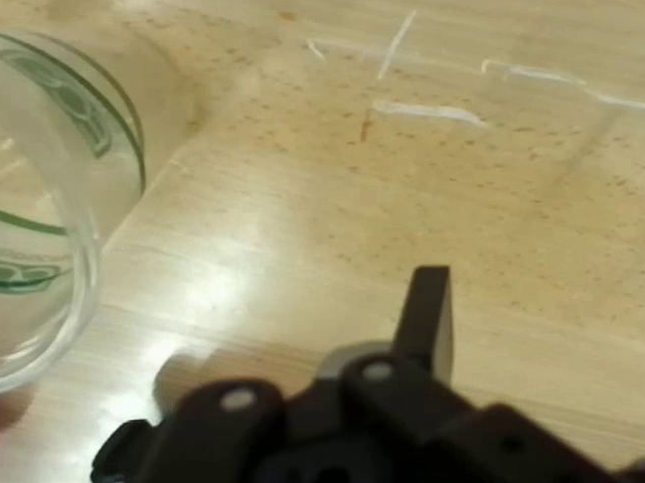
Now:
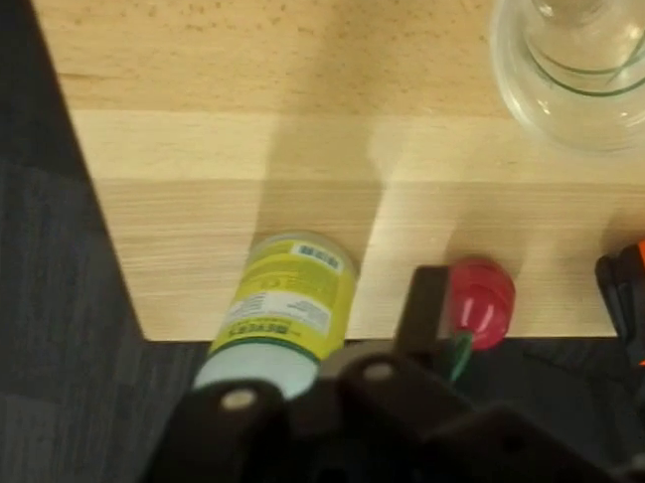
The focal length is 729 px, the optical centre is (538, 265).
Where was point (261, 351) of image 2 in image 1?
out of view
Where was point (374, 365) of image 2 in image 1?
on the gripper
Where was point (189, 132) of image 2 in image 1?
out of view
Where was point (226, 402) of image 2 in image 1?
on the gripper
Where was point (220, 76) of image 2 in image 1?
out of view
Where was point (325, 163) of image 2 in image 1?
out of view
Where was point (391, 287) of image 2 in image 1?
out of view
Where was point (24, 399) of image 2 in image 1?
out of view
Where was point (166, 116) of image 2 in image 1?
out of view
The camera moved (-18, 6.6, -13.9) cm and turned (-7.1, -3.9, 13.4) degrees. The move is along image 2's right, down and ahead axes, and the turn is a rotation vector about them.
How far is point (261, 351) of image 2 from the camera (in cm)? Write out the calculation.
In image 1: out of view, so can't triangulate
Depth by eye ≈ 36.3 cm
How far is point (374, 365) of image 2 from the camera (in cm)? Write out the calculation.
In image 1: it moves with the camera, so can't triangulate
Depth by eye ≈ 11.3 cm
